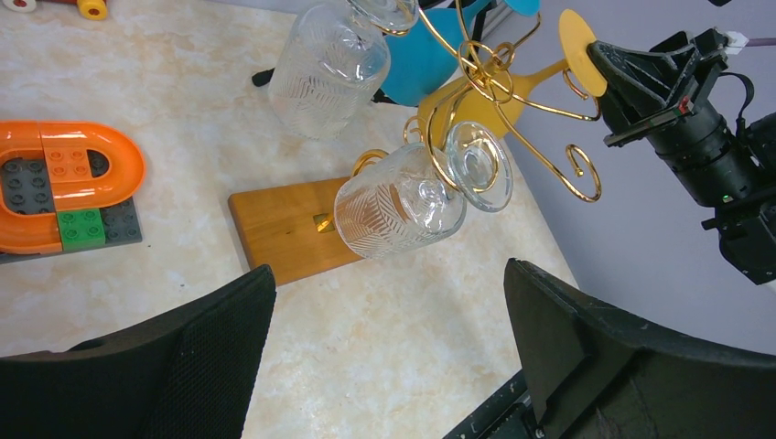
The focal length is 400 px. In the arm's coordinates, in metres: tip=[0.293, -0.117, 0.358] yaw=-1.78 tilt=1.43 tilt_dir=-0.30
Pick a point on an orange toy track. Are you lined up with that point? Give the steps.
Orange toy track: at (58, 142)
Where the gripper would land if lowered vertically: (212, 382)
Gap right in the image ≈ -0.193 m
Gap up in the image ≈ 0.194 m
Image right, in the arm's axes = (cos(yaw), sin(yaw)) = (cos(-1.78), sin(-1.78)) = (-0.208, -0.978)
Image up, in the arm's axes = (-sin(yaw), cos(yaw)) = (0.978, -0.208)
Move = gap right × image right + gap up × image up = -0.193 × (-0.208, -0.978) + 0.194 × (0.978, -0.208) = (0.230, 0.148) m
New position = tip + move = (0.293, -0.117) + (0.230, 0.148) = (0.523, 0.031) m
Length of the move = √(0.230² + 0.148²) = 0.274 m
Lined up (within 0.02 m)? 0.274 ≥ 0.02, so no
